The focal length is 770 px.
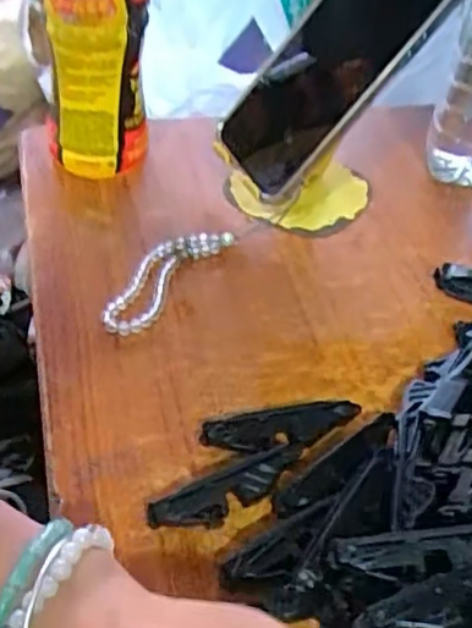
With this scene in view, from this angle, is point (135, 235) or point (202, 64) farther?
point (202, 64)

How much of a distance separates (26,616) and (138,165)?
347 millimetres

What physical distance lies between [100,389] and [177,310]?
7.5cm

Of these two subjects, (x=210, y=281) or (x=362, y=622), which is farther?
(x=210, y=281)

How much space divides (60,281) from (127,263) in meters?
0.04

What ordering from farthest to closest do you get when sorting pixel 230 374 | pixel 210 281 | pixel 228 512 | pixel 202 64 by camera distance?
1. pixel 202 64
2. pixel 210 281
3. pixel 230 374
4. pixel 228 512

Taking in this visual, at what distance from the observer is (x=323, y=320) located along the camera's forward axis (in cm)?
45.4

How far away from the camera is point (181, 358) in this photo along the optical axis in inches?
16.60

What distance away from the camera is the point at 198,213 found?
0.52m

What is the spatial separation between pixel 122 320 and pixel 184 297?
45 millimetres

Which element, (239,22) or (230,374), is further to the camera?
(239,22)

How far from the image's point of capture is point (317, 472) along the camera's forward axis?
0.36 meters

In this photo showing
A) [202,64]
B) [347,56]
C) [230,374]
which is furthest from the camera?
[202,64]

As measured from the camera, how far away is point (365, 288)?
0.48 meters

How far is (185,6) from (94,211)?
54.5cm

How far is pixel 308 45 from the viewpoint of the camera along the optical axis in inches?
23.72

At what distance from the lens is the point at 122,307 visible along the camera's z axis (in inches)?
17.22

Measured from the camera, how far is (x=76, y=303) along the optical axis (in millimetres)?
437

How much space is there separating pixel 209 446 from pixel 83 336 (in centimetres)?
10.0

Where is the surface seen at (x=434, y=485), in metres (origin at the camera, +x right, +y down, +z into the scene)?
(0.086, 0.075, 0.337)

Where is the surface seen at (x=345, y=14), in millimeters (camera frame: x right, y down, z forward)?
(75, -209, 556)

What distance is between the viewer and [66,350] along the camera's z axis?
0.41 m

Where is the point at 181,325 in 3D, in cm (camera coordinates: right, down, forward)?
(-3.2, 0.7, 44.3)
